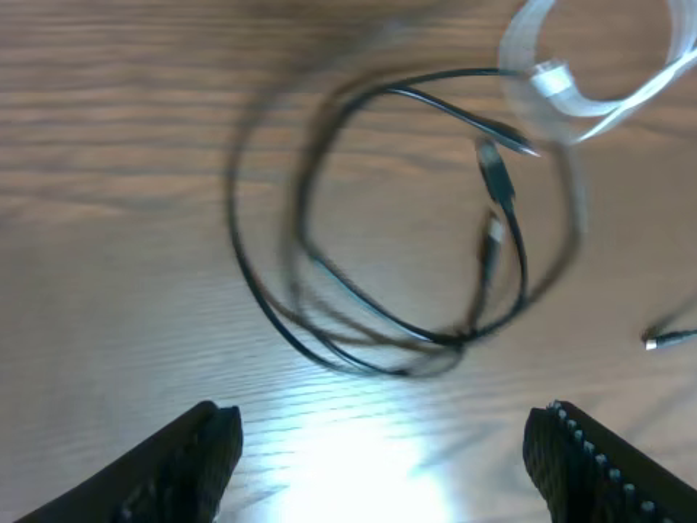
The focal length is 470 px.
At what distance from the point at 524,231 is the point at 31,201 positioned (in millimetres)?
298

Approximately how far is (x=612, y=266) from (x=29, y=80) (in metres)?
0.38

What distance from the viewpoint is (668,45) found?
314 millimetres

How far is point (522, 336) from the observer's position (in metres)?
0.32

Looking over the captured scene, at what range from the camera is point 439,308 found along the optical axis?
311 millimetres

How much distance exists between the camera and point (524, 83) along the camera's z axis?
0.30 metres

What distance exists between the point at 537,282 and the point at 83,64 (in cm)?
30.6

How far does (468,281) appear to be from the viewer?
31.2 centimetres

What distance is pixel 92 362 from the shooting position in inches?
11.26

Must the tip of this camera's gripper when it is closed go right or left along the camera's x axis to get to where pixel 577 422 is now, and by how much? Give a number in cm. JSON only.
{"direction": "right", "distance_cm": 3.3}

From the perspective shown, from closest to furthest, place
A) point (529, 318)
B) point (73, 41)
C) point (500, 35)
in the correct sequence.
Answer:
point (73, 41)
point (500, 35)
point (529, 318)

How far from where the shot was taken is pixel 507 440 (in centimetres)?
32.8

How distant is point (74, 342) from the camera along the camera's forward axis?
284mm

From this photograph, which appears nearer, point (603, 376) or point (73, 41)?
point (73, 41)

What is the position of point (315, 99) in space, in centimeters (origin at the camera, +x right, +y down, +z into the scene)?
(-1.9, -9.7, 28.6)

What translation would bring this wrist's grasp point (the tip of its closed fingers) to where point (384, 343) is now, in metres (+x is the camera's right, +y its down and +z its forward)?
(0.017, 0.020, 0.214)

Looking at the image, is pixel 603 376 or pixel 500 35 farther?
pixel 603 376

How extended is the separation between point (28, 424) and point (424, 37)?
1.082 feet

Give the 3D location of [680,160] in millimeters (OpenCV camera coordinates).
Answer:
(242, -74, 324)

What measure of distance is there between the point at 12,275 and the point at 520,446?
0.34 meters

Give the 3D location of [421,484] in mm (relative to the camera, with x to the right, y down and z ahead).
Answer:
(51, 155, 323)

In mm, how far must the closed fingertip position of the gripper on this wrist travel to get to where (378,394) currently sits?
224

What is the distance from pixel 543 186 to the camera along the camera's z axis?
31.2 centimetres

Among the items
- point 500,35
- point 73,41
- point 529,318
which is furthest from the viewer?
point 529,318

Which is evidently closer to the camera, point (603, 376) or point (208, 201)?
point (208, 201)

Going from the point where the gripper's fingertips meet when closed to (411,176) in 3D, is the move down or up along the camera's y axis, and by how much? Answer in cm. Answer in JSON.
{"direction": "up", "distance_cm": 8.8}

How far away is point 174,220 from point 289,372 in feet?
0.38
